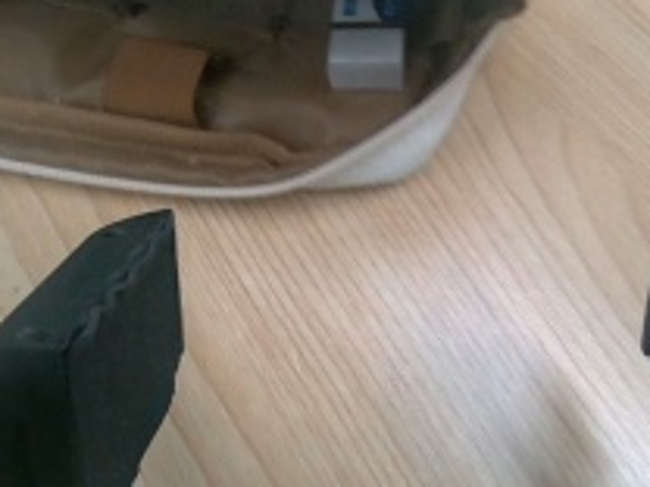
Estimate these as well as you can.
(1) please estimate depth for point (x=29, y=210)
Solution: 6.8 in
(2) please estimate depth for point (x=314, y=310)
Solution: 6.0 in
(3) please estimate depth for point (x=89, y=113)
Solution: 6.7 in
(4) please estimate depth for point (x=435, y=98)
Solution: 5.9 in
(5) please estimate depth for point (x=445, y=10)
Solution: 6.5 in
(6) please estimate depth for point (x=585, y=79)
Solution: 6.6 in
